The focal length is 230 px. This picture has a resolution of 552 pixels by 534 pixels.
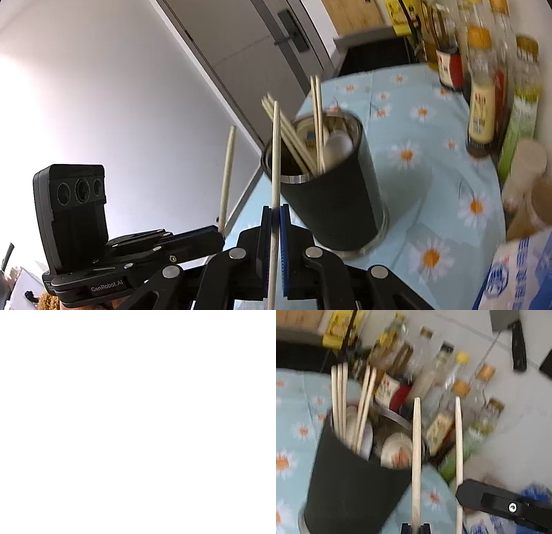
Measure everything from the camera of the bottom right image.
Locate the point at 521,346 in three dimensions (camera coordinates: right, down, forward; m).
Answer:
(0.221, -0.172, 0.423)

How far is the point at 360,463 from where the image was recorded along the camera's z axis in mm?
170

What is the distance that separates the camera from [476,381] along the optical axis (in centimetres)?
46.7

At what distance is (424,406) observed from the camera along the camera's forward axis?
1.810 feet

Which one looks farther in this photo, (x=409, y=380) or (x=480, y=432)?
(x=409, y=380)

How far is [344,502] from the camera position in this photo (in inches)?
7.46

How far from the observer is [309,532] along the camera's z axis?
0.764ft

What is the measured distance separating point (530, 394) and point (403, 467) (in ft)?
1.142

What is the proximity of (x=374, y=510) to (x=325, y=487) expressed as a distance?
0.053 metres

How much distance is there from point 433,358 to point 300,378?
1.253 ft

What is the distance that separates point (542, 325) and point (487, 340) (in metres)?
0.146

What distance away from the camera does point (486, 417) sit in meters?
0.433

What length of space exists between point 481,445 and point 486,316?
331 mm

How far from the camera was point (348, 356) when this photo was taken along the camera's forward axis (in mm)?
933

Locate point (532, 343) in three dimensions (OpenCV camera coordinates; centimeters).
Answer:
(24.4, -18.1, 41.6)

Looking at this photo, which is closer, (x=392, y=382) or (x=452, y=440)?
(x=452, y=440)

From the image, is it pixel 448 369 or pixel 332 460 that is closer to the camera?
pixel 332 460

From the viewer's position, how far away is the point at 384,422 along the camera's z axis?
264 millimetres

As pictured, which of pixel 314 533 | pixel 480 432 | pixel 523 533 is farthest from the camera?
pixel 480 432

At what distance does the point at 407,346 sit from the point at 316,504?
1.550 feet

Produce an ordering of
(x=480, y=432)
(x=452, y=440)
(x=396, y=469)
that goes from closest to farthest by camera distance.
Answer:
(x=396, y=469)
(x=480, y=432)
(x=452, y=440)

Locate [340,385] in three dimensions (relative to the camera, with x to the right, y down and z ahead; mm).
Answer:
(-65, -35, 195)

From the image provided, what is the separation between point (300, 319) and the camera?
905 mm
